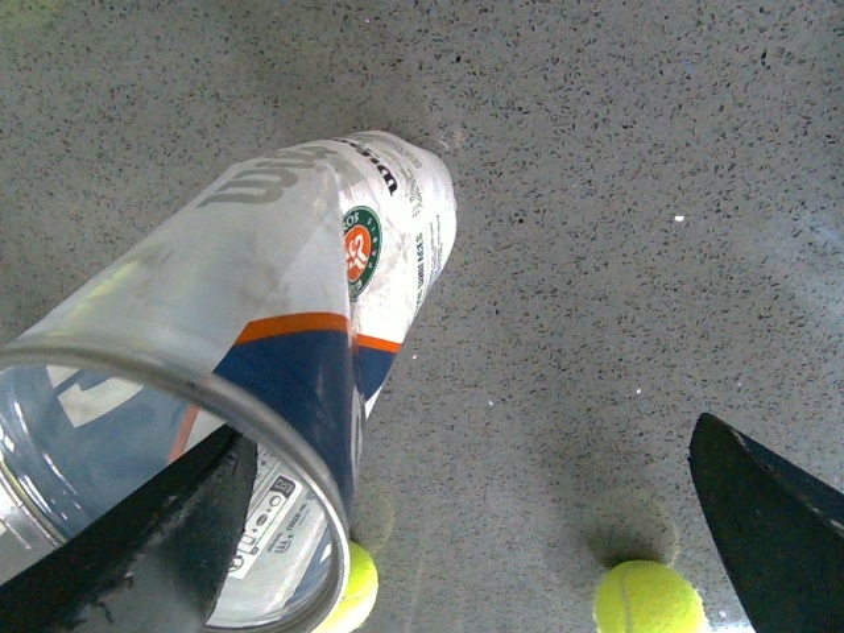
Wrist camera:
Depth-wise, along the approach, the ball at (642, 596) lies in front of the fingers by 125 millimetres.
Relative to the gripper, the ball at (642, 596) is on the right.
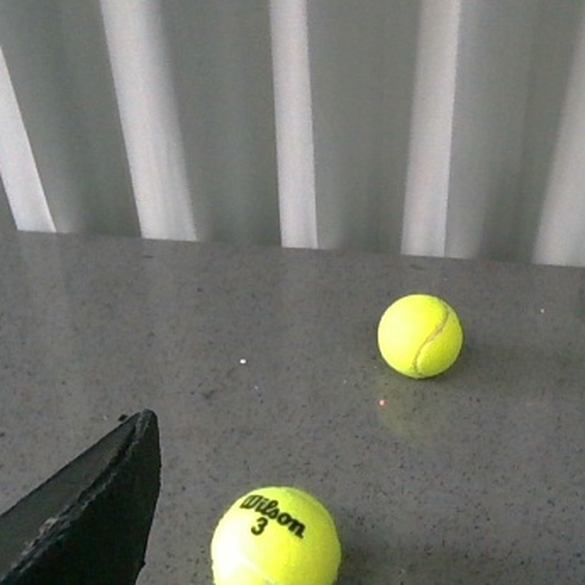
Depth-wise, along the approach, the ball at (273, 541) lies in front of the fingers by 155 millimetres.
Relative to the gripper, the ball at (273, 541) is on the left.
